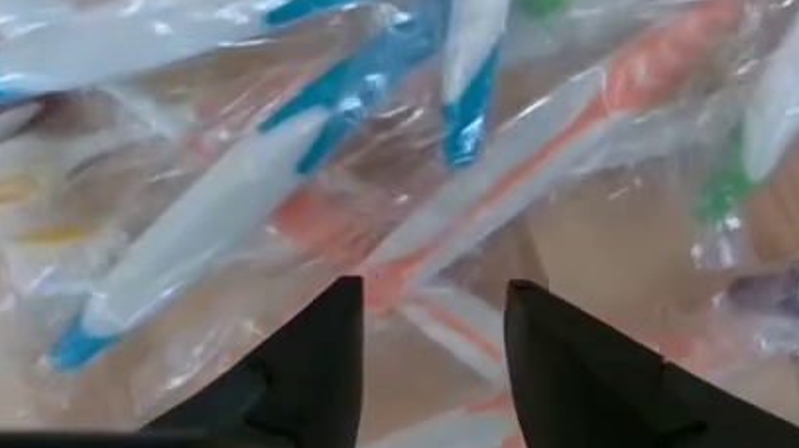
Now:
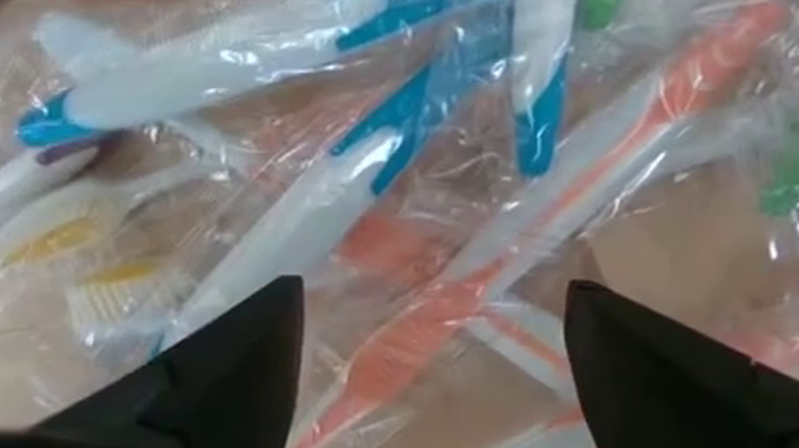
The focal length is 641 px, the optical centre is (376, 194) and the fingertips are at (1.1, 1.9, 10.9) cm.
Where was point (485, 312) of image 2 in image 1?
[414, 294]
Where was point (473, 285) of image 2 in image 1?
[402, 269]
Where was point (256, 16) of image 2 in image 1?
out of view
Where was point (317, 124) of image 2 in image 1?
[250, 96]
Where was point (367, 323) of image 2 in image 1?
[291, 298]
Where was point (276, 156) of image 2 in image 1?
[208, 126]
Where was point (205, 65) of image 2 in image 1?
[131, 34]
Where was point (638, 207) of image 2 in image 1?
[576, 200]
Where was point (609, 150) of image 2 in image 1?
[541, 146]
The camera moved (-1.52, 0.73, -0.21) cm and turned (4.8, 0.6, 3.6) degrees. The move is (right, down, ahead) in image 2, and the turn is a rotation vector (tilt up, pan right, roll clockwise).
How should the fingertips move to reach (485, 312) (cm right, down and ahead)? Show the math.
In image 1: (414, 294)
Lens distortion: small
Corrected for the turn = (414, 294) rotated by (-4.8, -0.6, -3.6) degrees = (416, 347)
Disparity in x = 416 - 485 = -69 px
Pixels from centre = 416 - 376 = 40 px
Depth = (focal length * move right - pixels from centre * move ahead) / disparity = (641 * (-1.52) - 40 * (-0.21)) / (-69) = (-974.32 - (-8.4)) / (-69) = -965.92 / (-69) = 14.0 cm
Right of the camera = (x - centre x) * depth / focal length = (485 - 376) * 14.0 / 641 = 2.4 cm
Down from the camera = (y - centre y) * depth / focal length = (312 - 194) * 14.0 / 641 = 2.6 cm
From the fingertips = (right, down, depth) - fingertips = (2.4, 2.6, 14.0) - (1.1, 1.9, 10.9) = (1.3, 0.7, 3.1) cm
Between the fingers? no
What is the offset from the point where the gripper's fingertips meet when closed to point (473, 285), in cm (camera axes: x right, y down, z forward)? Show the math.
In image 1: (402, 269)
Lens distortion: small
Corrected for the turn = (402, 269) rotated by (-4.8, -0.6, -3.6) degrees = (402, 322)
Disparity in x = 402 - 473 = -71 px
Pixels from centre = 402 - 376 = 26 px
Depth = (focal length * move right - pixels from centre * move ahead) / disparity = (641 * (-1.52) - 26 * (-0.21)) / (-71) = (-974.32 - (-5.46)) / (-71) = -968.86 / (-71) = 13.6 cm
Right of the camera = (x - centre x) * depth / focal length = (473 - 376) * 13.6 / 641 = 2.1 cm
Down from the camera = (y - centre y) * depth / focal length = (285 - 194) * 13.6 / 641 = 1.9 cm
From the fingertips = (right, down, depth) - fingertips = (2.1, 1.9, 13.6) - (1.1, 1.9, 10.9) = (1.0, 0.0, 2.7) cm
Between the fingers? no
